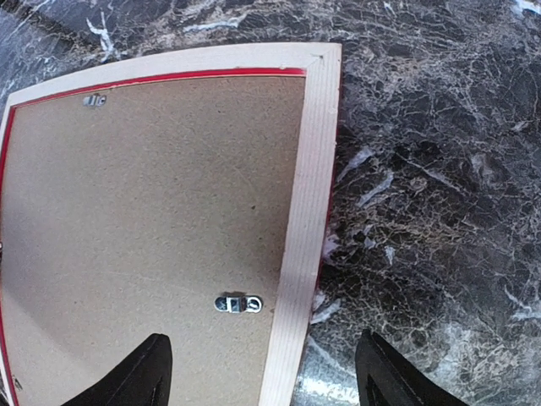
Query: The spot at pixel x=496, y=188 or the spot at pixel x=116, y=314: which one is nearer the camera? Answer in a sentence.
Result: Comparing the spot at pixel x=496, y=188 with the spot at pixel x=116, y=314, the nearer to the camera is the spot at pixel x=496, y=188.
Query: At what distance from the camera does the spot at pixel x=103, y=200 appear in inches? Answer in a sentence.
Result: The spot at pixel x=103, y=200 appears at a camera distance of 6.5 inches.
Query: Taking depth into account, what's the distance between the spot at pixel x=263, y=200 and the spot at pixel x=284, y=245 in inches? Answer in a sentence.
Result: The segment joining the spot at pixel x=263, y=200 and the spot at pixel x=284, y=245 has a length of 0.9 inches.
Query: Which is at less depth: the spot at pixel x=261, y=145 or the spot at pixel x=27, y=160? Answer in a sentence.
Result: From the camera's viewpoint, the closer of the spot at pixel x=261, y=145 and the spot at pixel x=27, y=160 is the spot at pixel x=261, y=145.
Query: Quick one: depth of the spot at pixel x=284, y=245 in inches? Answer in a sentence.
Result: Along the camera's viewing axis, the spot at pixel x=284, y=245 is 5.2 inches out.
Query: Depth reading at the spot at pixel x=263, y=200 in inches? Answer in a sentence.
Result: The z-distance from the camera to the spot at pixel x=263, y=200 is 5.4 inches.
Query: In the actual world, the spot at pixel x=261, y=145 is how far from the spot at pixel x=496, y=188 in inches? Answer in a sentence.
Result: Measured in 3D, the distance from the spot at pixel x=261, y=145 to the spot at pixel x=496, y=188 is 4.8 inches.
